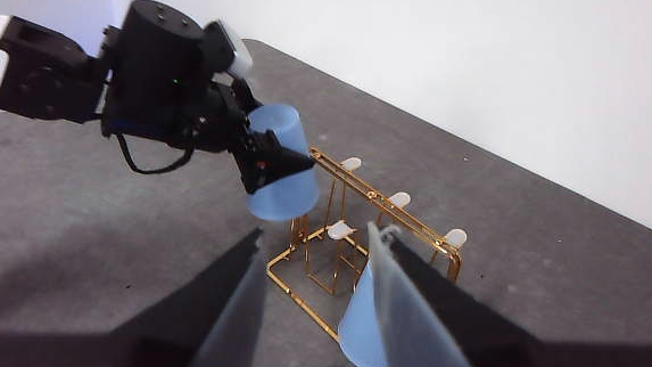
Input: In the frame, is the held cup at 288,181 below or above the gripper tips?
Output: In the frame, the held cup at 288,181 is above the gripper tips.
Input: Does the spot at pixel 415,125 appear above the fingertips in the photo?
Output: Yes.
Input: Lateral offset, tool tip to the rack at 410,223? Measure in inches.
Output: For the rack at 410,223: 3.5 inches to the right.
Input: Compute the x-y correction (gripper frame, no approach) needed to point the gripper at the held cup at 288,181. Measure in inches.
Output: Aligning the claw with the held cup at 288,181 in the gripper's own frame takes 1.5 inches to the left and 5.8 inches down.
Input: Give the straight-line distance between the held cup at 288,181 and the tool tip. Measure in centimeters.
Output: Around 37.5 centimeters to the held cup at 288,181.
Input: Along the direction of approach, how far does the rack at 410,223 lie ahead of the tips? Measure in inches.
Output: 14.5 inches from the fingertips.
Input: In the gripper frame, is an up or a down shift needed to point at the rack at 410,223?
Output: In the gripper frame, the vertical direction toward the rack at 410,223 is down.
